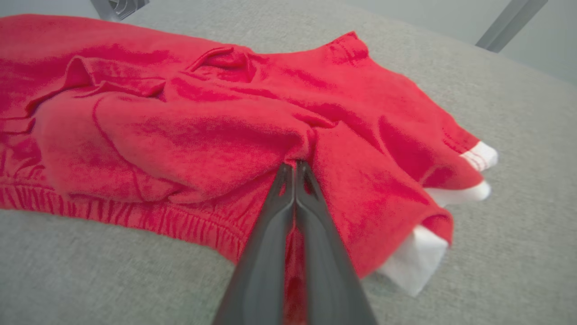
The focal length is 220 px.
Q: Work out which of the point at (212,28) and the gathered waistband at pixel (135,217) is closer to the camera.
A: gathered waistband at pixel (135,217)
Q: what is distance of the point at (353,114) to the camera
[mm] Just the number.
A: 137
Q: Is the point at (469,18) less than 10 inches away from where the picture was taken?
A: no
